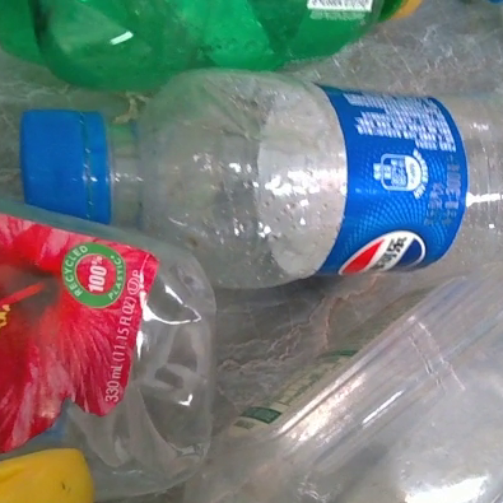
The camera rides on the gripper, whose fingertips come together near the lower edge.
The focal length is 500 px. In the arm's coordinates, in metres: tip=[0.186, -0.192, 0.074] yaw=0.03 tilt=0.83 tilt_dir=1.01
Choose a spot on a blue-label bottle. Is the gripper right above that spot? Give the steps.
Blue-label bottle: at (348, 191)
Spot straight below the gripper: (200, 464)
Offset right in the image ~ 0.018 m
Offset up in the image ~ 0.068 m
Image right, in the arm's axes = (cos(yaw), sin(yaw)) = (cos(0.03), sin(0.03)) = (1.000, 0.030)
Image up, in the arm's axes = (-sin(yaw), cos(yaw)) = (-0.030, 1.000)
Move = offset right * image right + offset up * image up = 0.018 * (1.000, 0.030) + 0.068 * (-0.030, 1.000) = (0.016, 0.069) m
New position = tip + move = (0.186, -0.192) + (0.016, 0.069) = (0.202, -0.123) m
Length of the move = sqrt(0.016**2 + 0.069**2) = 0.071 m
Lined up (within 0.02 m)? 0.071 >= 0.02, so no
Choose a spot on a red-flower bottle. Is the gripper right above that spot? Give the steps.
Red-flower bottle: at (42, 331)
Spot straight below the gripper: (200, 464)
Offset right in the image ~ -0.046 m
Offset up in the image ~ 0.030 m
Image right, in the arm's axes = (cos(yaw), sin(yaw)) = (cos(0.03), sin(0.03)) = (1.000, 0.030)
Image up, in the arm's axes = (-sin(yaw), cos(yaw)) = (-0.030, 1.000)
Move = offset right * image right + offset up * image up = -0.046 * (1.000, 0.030) + 0.030 * (-0.030, 1.000) = (-0.047, 0.029) m
New position = tip + move = (0.186, -0.192) + (-0.047, 0.029) = (0.139, -0.163) m
Length of the move = sqrt((-0.047)**2 + 0.029**2) = 0.055 m
Lined up (within 0.02 m)? 0.055 >= 0.02, so no
